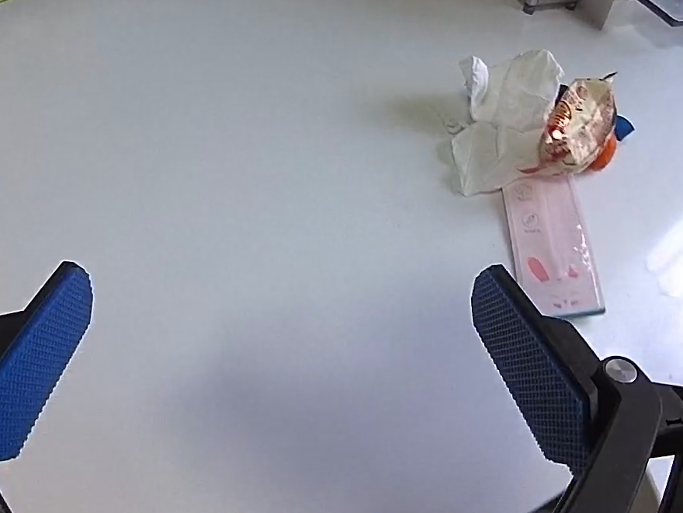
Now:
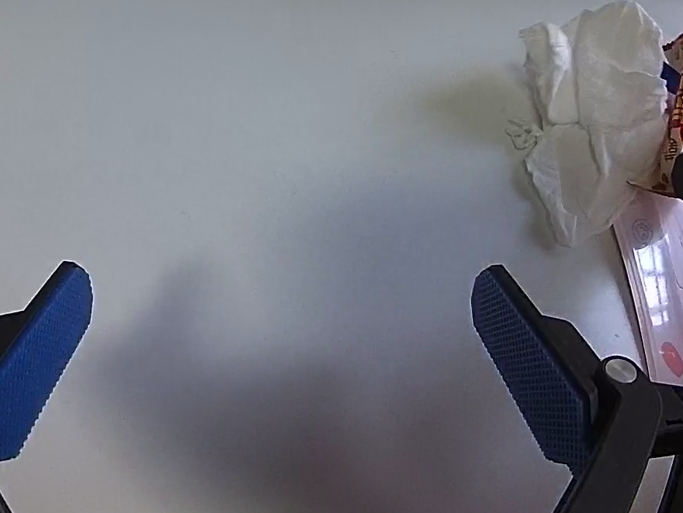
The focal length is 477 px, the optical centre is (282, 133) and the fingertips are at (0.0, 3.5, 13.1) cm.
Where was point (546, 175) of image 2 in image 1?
[461, 150]
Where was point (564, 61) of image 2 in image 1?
[482, 81]
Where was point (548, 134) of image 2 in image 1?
[470, 127]
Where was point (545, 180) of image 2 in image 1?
[460, 154]
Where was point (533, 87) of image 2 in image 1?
[469, 99]
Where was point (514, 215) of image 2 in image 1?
[436, 174]
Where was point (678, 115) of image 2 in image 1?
[554, 123]
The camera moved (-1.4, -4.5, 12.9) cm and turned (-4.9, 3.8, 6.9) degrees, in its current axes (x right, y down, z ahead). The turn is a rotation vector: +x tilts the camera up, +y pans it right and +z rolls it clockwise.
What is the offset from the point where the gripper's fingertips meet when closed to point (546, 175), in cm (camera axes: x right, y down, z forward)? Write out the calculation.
Same point in image 1: (461, 150)
Lens distortion: too large to triangulate
Depth by eye ≈ 18.0 cm
Right of the camera ≈ 11.2 cm
Down from the camera ≈ 1.8 cm
Offset = (right, down, depth) - fingertips = (11.2, 1.8, 18.0) - (0.0, 3.5, 13.1) = (11.2, -1.7, 4.9) cm
Between the fingers? no
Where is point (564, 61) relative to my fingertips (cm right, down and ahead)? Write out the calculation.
Same point in image 1: (482, 81)
Lens distortion: too large to triangulate
Depth by eye ≈ 17.9 cm
Right of the camera ≈ 12.2 cm
Down from the camera ≈ -3.2 cm
Offset = (right, down, depth) - fingertips = (12.2, -3.2, 17.9) - (0.0, 3.5, 13.1) = (12.2, -6.7, 4.8) cm
Between the fingers? no
